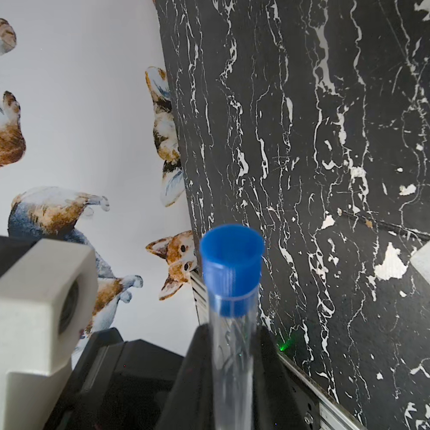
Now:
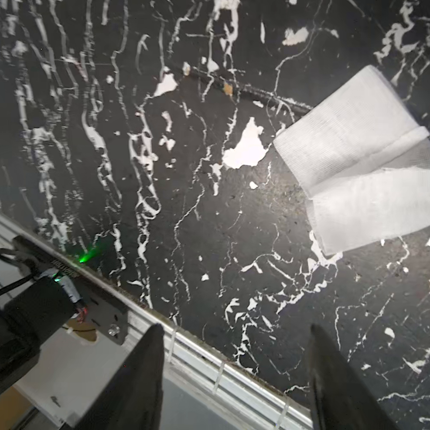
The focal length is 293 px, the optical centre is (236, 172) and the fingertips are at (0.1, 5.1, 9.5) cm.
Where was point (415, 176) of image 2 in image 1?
out of view
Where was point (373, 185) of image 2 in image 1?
out of view
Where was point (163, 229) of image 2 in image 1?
[339, 327]
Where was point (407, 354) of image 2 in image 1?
out of view
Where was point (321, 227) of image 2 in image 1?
out of view
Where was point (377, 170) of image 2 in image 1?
out of view
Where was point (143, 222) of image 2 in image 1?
[323, 319]
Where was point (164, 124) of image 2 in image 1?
[330, 247]
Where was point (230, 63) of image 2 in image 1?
[367, 207]
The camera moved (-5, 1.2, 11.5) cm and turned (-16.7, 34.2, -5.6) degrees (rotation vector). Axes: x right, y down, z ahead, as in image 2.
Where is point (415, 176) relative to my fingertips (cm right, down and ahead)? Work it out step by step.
In image 1: out of view, so can't triangulate
Depth ≈ 14.9 cm
Right of the camera = (x - centre x) * depth / focal length = (415 - 236) * 14.9 / 293 = 9.1 cm
Down from the camera = (y - centre y) * depth / focal length = (176 - 172) * 14.9 / 293 = 0.2 cm
From the fingertips = (right, down, depth) - fingertips = (9.1, 0.2, 14.9) - (0.1, 5.1, 9.5) = (9.0, -4.9, 5.4) cm
Would closing now pinch that exact spot? no
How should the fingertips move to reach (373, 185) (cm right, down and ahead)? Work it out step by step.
In image 1: out of view, so can't triangulate
Depth ≈ 16.0 cm
Right of the camera = (x - centre x) * depth / focal length = (373 - 236) * 16.0 / 293 = 7.5 cm
Down from the camera = (y - centre y) * depth / focal length = (185 - 172) * 16.0 / 293 = 0.7 cm
From the fingertips = (right, down, depth) - fingertips = (7.5, 0.7, 16.0) - (0.1, 5.1, 9.5) = (7.4, -4.4, 6.5) cm
Would closing now pinch that exact spot? no
